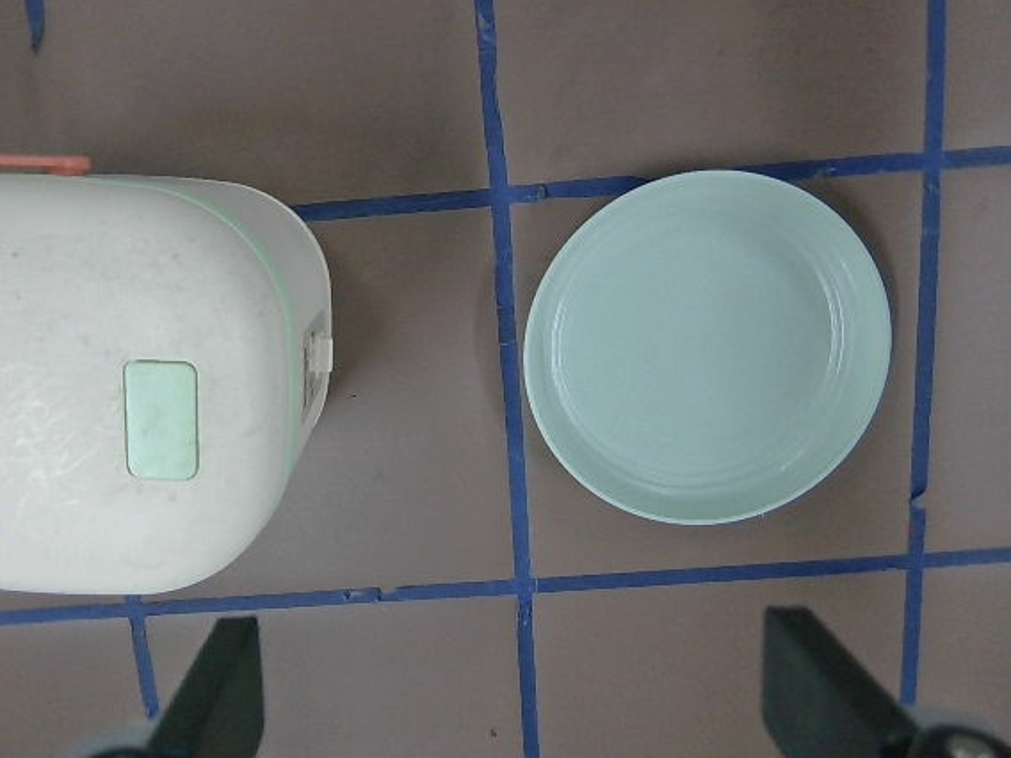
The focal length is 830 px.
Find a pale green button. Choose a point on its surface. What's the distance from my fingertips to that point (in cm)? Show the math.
Where the fingertips would meet: at (505, 629), depth ≈ 16.0 cm
Pale green button: at (162, 451), depth ≈ 30.3 cm
Forward = object depth − fingertip depth = 30.3 − 16.0 = 14.3 cm
Right of the fingertips ≈ -11.5 cm
Down from the fingertips ≈ -1.4 cm
Total distance = √(forward² + right² + down²) = √(14.3² + (-11.5)² + (-1.4)²) = 18.4 cm
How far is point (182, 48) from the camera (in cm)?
45.5
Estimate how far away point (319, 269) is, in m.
0.43
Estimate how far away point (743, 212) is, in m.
0.45
